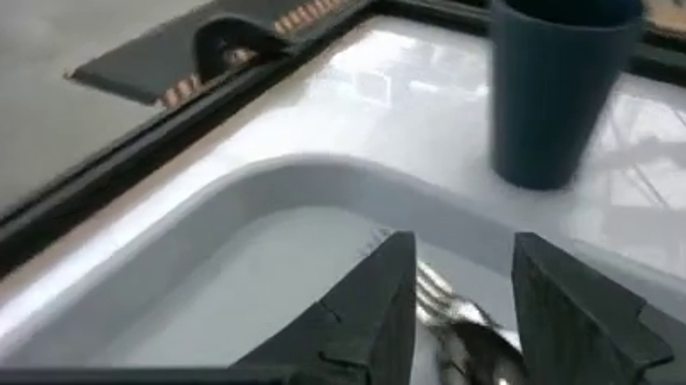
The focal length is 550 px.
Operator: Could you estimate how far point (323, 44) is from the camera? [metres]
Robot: 0.442 metres
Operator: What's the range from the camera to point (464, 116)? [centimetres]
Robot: 36.9 centimetres
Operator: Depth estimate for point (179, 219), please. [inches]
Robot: 10.4 inches
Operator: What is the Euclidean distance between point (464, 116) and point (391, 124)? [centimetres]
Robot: 5.2 centimetres
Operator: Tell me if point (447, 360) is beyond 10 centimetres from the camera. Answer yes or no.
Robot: yes
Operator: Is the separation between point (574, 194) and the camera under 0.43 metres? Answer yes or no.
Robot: yes
